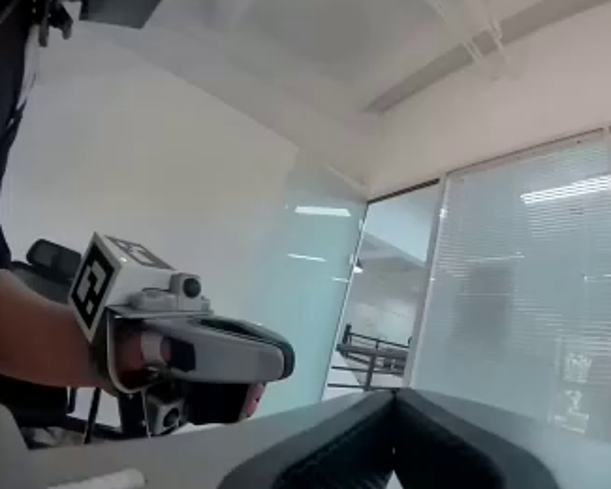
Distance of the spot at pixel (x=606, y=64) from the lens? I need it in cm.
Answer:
about 81.0 cm
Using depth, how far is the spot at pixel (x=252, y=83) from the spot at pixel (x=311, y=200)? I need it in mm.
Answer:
about 1069 mm
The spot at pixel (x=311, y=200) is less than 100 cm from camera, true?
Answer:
no
